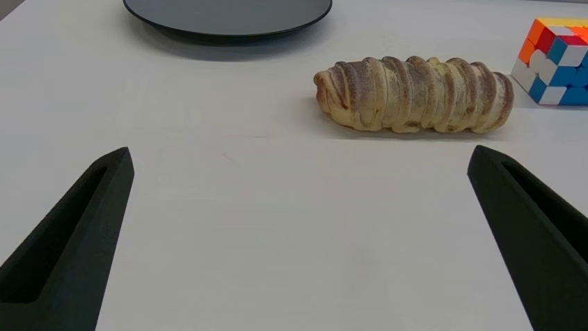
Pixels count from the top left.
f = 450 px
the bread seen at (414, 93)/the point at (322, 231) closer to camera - the point at (322, 231)
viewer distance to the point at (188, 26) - 45 cm
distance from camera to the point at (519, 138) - 36 cm
